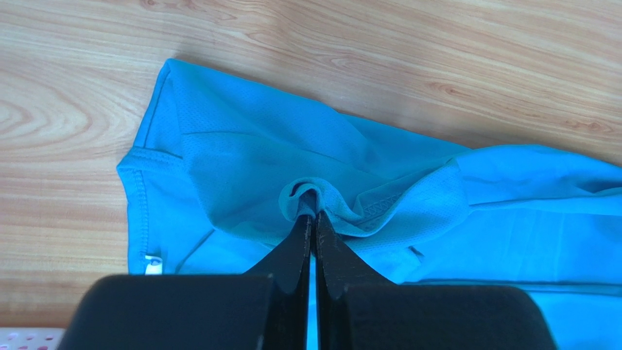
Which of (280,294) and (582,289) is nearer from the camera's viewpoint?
(280,294)

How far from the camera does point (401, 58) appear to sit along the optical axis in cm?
21.4

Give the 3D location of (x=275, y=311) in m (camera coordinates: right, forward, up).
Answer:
(-0.005, 0.041, -0.017)

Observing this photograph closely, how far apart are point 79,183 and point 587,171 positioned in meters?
0.386

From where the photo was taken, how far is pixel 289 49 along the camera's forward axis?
7.81 inches

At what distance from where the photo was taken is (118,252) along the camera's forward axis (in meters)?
0.226

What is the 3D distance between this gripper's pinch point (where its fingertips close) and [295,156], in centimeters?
6.1

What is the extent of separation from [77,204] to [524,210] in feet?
1.161

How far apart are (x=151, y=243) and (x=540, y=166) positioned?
0.994 feet

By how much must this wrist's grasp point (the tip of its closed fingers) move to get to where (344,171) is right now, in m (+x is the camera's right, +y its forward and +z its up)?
(0.020, 0.061, 0.023)

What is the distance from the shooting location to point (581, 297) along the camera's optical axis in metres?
0.326

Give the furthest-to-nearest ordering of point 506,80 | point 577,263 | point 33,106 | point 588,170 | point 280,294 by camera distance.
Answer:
point 577,263
point 588,170
point 506,80
point 33,106
point 280,294

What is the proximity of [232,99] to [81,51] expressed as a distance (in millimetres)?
87

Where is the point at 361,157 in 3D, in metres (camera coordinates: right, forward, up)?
(0.032, 0.218, 0.014)

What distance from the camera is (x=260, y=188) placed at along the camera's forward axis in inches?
7.51

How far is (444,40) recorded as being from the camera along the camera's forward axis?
0.706ft

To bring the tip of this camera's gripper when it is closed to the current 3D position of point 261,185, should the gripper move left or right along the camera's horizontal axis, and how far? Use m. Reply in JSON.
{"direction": "left", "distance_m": 0.032}

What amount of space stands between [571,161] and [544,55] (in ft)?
0.290

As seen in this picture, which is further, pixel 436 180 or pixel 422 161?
pixel 422 161

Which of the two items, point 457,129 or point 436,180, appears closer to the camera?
point 436,180

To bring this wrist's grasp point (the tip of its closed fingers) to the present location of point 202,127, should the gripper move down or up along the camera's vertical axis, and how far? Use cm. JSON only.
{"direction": "up", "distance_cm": 4.8}

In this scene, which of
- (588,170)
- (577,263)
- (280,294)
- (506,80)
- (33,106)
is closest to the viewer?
(280,294)

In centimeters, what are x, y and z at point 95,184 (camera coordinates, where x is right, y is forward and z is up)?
(-14.5, 20.6, -0.4)

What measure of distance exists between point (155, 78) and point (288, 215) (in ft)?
0.397

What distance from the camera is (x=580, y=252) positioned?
1.023ft

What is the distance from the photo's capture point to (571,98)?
253 mm

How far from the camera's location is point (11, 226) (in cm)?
20.6
